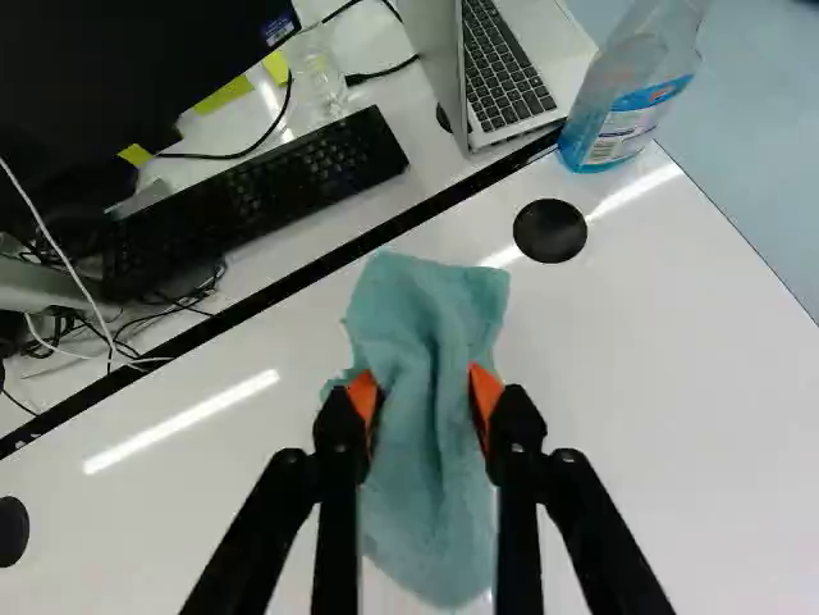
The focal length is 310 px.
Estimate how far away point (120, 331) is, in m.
0.401
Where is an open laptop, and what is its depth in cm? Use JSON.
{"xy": [512, 65], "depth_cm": 42.0}
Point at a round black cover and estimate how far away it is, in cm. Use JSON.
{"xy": [550, 231], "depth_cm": 38.5}
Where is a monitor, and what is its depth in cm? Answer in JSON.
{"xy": [117, 77], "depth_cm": 26.6}
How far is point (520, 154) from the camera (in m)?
0.419
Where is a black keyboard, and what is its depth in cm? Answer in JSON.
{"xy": [257, 192], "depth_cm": 41.5}
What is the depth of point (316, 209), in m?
0.417
